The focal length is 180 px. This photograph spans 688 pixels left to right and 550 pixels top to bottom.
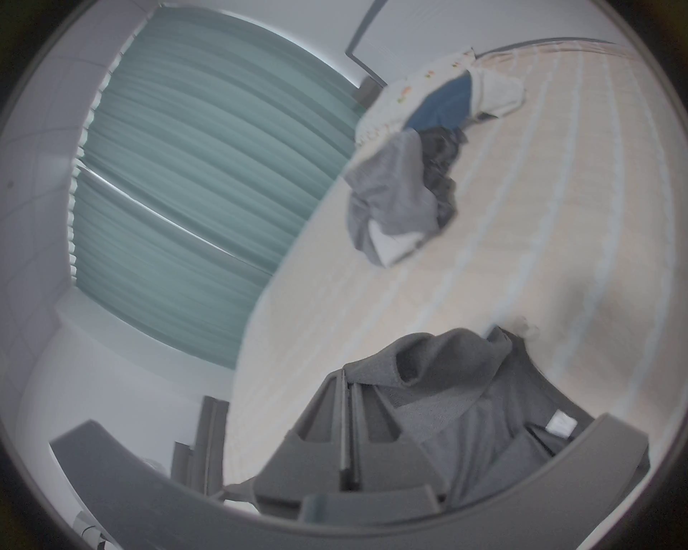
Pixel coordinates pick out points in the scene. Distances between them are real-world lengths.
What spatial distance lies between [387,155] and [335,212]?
19.59 inches

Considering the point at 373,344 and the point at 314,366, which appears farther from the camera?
the point at 314,366

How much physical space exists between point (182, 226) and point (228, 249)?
440 mm

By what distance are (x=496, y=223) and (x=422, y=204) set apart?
0.104 meters

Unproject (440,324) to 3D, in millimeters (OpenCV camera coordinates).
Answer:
(119, 60, 207)

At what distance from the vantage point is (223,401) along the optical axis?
165.9cm

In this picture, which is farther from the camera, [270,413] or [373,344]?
[270,413]

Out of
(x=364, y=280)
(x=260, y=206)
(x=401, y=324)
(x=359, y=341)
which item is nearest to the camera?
(x=401, y=324)

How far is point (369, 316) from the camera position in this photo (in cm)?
31.7

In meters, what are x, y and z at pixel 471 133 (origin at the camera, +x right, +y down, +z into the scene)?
(0.269, -0.298, 0.282)

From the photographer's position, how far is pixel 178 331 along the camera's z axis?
63.04 inches

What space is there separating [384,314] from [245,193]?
1.376 m

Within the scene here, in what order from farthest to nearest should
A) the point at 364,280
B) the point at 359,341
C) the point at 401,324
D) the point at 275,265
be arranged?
the point at 275,265 > the point at 364,280 > the point at 359,341 > the point at 401,324

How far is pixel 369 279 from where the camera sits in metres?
0.362

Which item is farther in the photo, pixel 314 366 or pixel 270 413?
pixel 270 413

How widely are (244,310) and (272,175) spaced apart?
126.8 cm

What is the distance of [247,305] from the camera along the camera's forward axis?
167.5 centimetres

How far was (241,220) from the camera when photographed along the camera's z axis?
4.249ft

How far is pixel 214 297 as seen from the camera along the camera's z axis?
1550mm

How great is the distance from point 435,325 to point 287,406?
0.414 meters

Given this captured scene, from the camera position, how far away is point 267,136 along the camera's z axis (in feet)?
3.429

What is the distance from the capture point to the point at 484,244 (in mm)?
198

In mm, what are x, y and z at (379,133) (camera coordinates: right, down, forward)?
(179, -698, 767)
